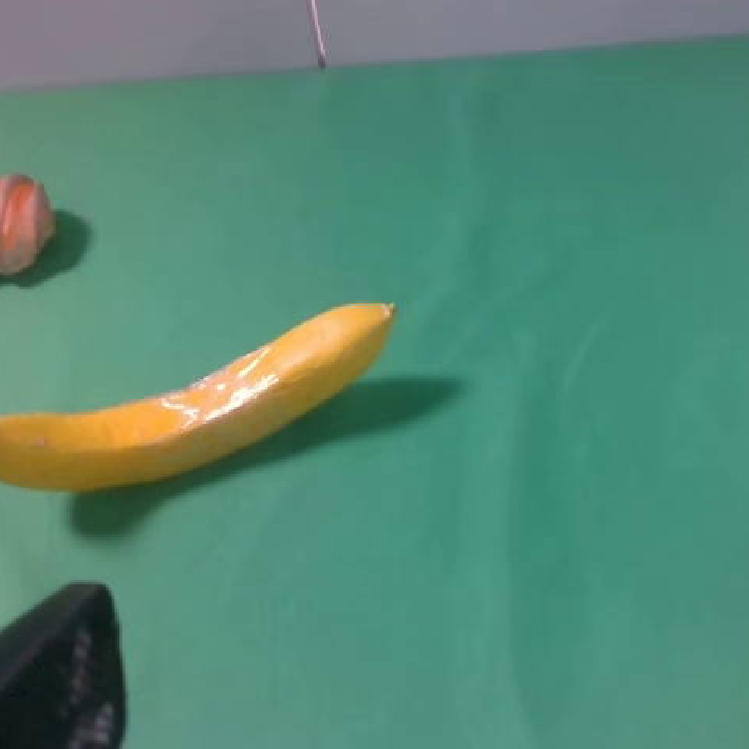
Determine if the banana is positioned left of the end effector.
A) Yes
B) No
Answer: A
how much further does the gripper need to advance to be level with the banana
A) 530 millimeters
B) 276 millimeters
C) 144 millimeters
D) 75 millimeters
Answer: B
